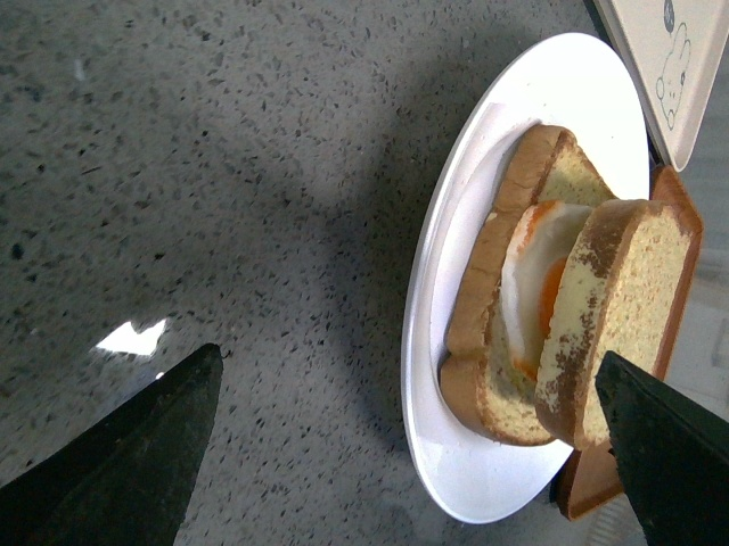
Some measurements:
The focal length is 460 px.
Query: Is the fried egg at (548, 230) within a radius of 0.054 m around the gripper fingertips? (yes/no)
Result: No
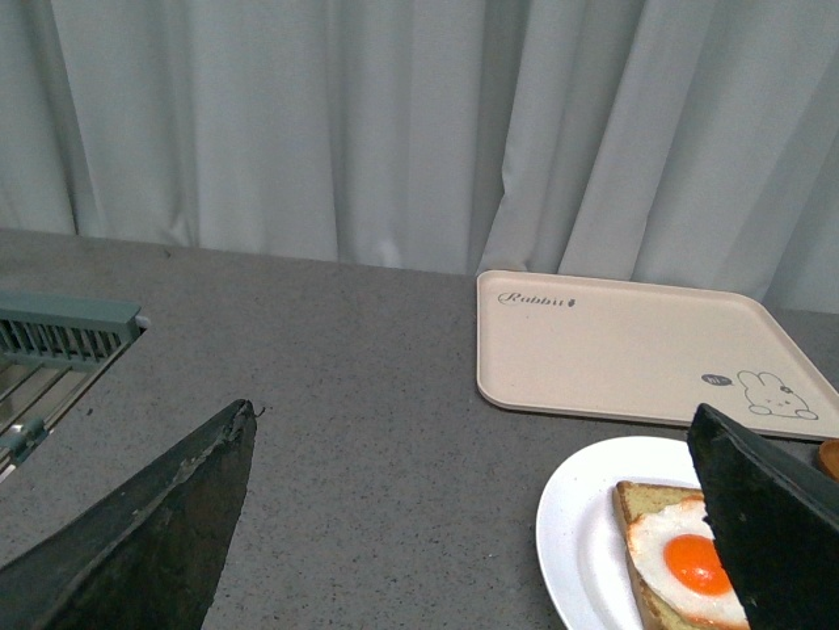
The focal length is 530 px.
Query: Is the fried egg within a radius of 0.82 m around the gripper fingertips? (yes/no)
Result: Yes
